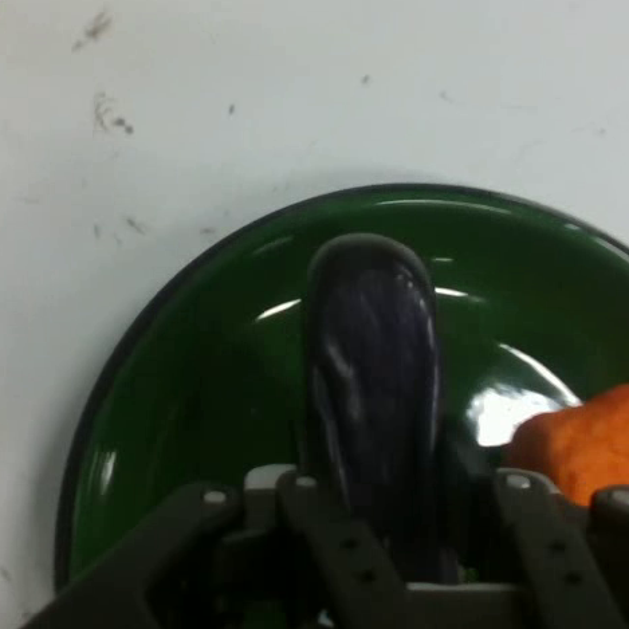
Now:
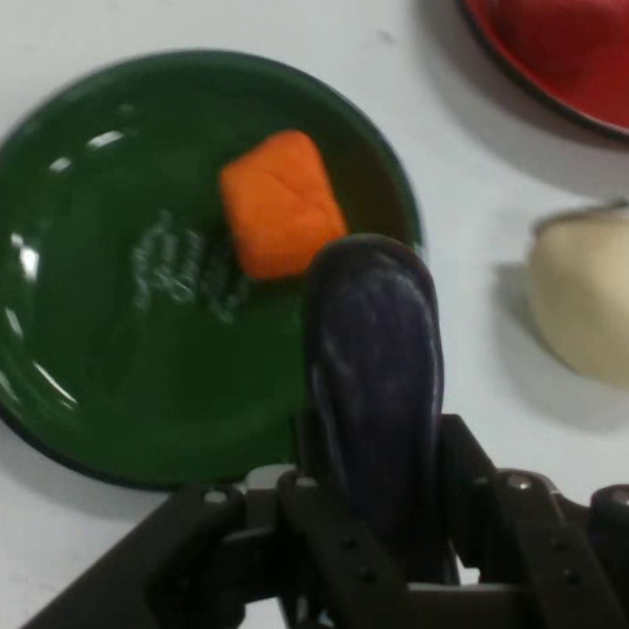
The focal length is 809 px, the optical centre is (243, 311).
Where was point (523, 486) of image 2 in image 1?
on the gripper
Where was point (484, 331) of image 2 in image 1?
out of view
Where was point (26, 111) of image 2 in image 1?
[212, 215]
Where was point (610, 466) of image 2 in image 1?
out of view
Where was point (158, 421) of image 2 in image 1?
out of view
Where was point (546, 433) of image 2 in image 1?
out of view
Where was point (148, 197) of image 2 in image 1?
hidden
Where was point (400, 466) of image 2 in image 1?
moved
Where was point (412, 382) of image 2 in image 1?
moved
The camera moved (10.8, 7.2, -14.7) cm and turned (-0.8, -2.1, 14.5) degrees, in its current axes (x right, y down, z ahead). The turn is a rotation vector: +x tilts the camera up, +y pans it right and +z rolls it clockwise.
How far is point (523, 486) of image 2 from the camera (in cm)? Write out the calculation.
Same point in image 1: it moves with the camera, so can't triangulate
Depth by eye: about 13.6 cm
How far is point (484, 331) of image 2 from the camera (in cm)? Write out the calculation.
Same point in image 1: out of view, so can't triangulate
Depth by eye: about 39.4 cm
